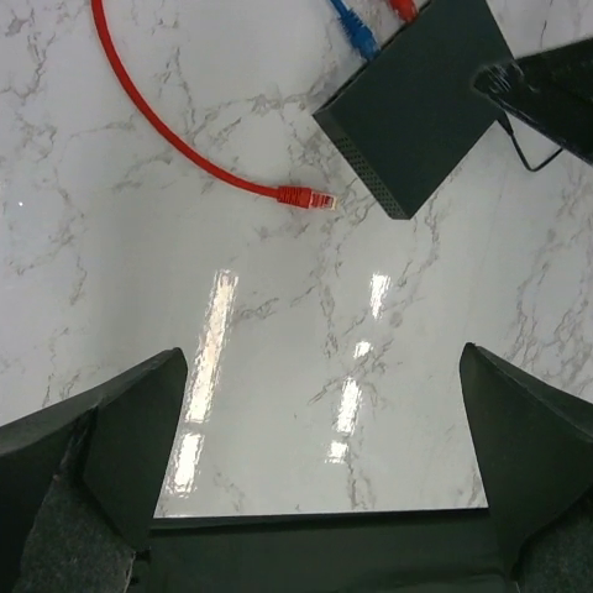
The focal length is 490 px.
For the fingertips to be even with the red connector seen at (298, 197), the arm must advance 184 mm.
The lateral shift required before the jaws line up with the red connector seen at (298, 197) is 17 mm left.
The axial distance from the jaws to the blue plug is 263 mm.
